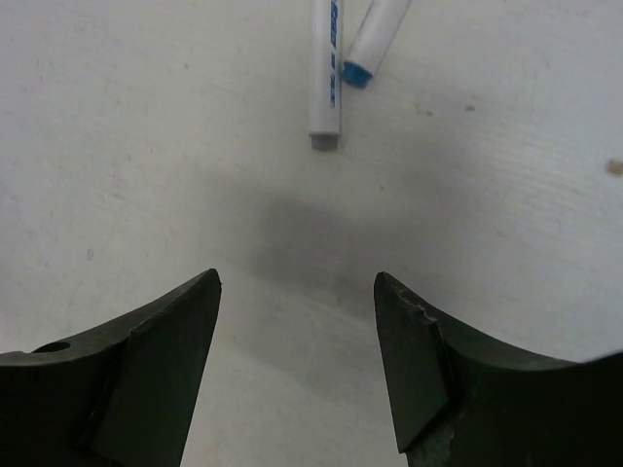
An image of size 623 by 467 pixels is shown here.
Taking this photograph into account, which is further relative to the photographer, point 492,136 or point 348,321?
point 348,321

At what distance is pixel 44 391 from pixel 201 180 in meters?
0.142

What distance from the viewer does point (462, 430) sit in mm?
67

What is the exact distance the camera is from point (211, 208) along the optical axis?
0.187 metres

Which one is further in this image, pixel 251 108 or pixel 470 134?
pixel 251 108

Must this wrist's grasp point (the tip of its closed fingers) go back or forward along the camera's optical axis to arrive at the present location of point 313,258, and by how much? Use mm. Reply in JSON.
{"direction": "forward", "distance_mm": 28}

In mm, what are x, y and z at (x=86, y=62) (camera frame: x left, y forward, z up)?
(114, 190, 89)

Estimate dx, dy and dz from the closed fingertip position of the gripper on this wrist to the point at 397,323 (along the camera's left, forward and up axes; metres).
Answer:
(-0.032, -0.036, -0.009)

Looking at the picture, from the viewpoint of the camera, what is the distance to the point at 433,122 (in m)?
0.150

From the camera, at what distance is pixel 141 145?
191mm

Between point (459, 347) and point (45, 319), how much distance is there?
0.257 meters

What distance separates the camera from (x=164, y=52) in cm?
17.7

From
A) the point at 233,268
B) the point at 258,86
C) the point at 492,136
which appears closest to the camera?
the point at 492,136

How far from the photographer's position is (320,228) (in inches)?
6.82

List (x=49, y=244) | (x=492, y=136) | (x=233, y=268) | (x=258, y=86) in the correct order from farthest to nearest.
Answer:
(x=49, y=244), (x=233, y=268), (x=258, y=86), (x=492, y=136)

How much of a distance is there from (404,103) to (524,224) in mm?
67

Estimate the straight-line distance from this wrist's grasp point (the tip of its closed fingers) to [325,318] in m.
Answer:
0.041

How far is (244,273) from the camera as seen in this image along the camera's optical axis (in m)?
0.190

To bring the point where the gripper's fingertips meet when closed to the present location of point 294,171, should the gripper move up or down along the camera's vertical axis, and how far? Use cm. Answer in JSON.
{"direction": "up", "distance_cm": 4.7}

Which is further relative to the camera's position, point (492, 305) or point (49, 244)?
point (49, 244)

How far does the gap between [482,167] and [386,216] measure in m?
0.042

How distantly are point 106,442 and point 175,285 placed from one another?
0.136 metres

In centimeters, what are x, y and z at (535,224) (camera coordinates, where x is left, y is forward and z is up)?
(-8.7, 14.8, 0.6)

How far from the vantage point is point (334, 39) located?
15.4 cm

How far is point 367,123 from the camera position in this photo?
15.8cm

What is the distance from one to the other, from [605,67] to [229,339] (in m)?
0.196

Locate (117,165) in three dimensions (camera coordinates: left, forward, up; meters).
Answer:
(0.102, 0.198, 0.038)
